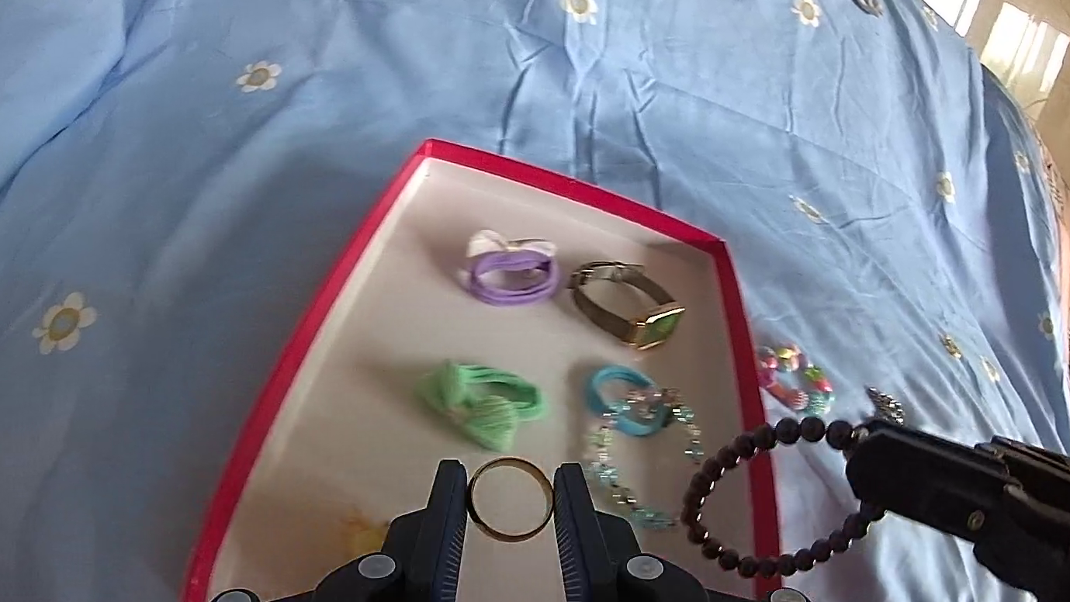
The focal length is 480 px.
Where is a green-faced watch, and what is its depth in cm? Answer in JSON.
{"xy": [653, 327], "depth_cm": 23.9}
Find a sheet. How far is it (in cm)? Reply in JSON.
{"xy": [179, 61], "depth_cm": 35.6}
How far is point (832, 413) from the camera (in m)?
0.261
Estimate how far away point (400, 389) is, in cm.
20.1
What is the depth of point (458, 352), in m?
0.220
